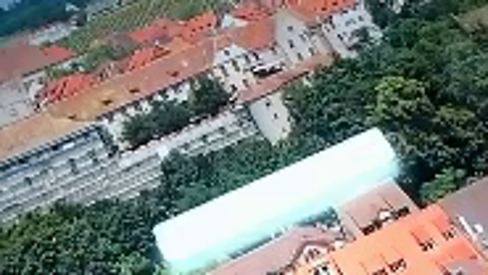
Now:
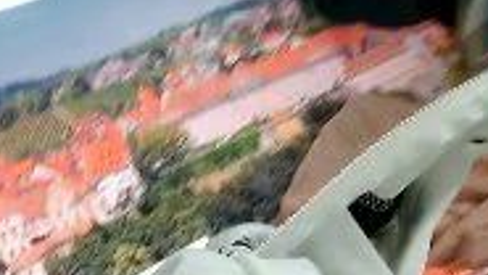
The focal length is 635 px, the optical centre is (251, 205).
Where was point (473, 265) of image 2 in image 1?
out of view
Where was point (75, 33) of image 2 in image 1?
out of view
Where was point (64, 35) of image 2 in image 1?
out of view
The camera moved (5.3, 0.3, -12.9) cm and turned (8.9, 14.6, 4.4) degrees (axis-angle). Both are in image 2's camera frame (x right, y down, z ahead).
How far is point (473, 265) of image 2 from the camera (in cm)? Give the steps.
Same point in image 1: out of view, so can't triangulate
Estimated depth ≈ 67.8 cm
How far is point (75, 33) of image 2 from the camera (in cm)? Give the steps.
Same point in image 1: out of view, so can't triangulate
Estimated depth ≈ 78.0 cm
